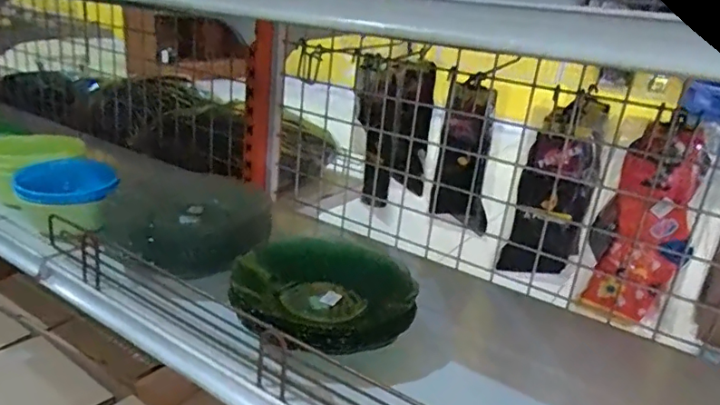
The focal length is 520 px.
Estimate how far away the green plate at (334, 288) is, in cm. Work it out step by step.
Endpoints: (247, 252), (405, 331)
True span ≈ 18.0 cm
Span in the image = √((405 − 247)² + (331 − 252)²) = 177 px
Depth = focal length × true span ÷ span in the image = 520 × 18.0 ÷ 177 = 52.9 cm
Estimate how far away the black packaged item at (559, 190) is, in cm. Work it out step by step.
Endpoints: (591, 85), (538, 272)
True span ≈ 23.7 cm
Span in the image = √((591 − 538)² + (272 − 85)²) = 194 px
Depth = focal length × true span ÷ span in the image = 520 × 23.7 ÷ 194 = 63.5 cm
